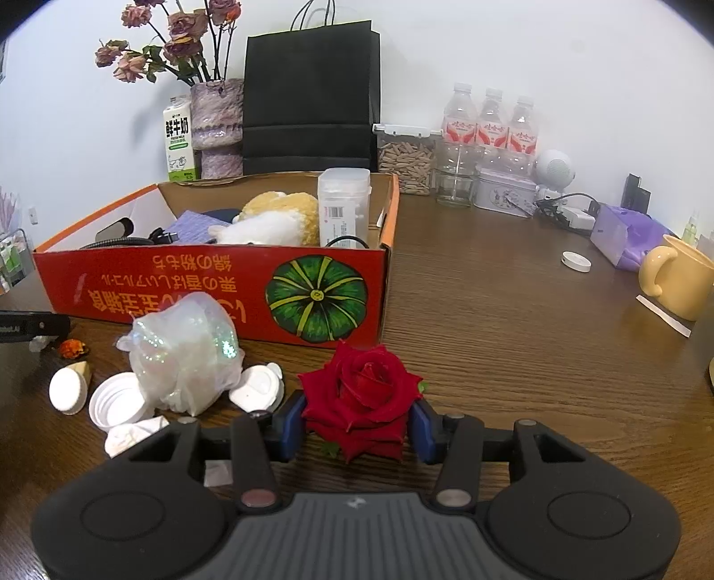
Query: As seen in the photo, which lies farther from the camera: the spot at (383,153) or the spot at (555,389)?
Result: The spot at (383,153)
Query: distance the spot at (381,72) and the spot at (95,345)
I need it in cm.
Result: 67.2 cm
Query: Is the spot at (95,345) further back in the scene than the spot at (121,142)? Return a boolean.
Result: False
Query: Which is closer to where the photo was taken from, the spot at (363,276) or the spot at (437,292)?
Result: The spot at (363,276)
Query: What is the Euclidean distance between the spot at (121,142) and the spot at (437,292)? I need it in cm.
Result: 104.7 cm
